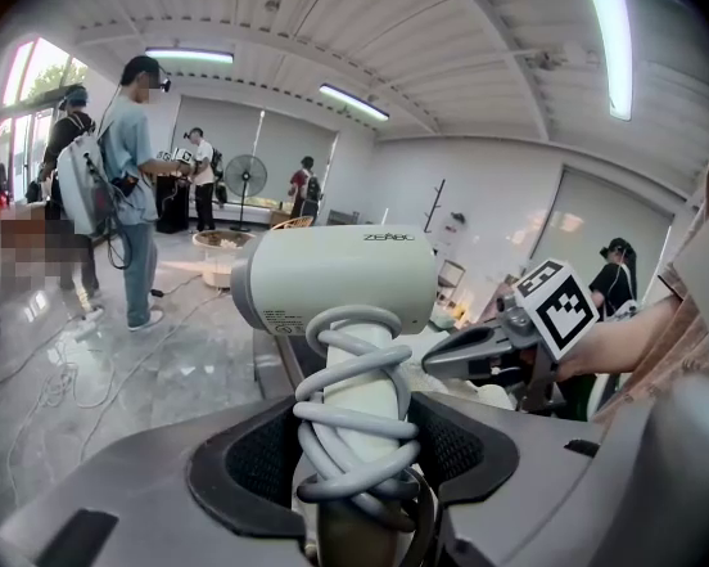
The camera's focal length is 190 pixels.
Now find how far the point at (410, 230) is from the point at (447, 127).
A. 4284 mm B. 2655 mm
A.

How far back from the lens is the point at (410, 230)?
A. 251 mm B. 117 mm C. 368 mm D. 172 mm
B.

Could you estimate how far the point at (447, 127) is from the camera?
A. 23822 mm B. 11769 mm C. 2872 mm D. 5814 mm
C.

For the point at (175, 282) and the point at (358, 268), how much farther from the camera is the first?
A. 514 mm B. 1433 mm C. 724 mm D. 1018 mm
B.

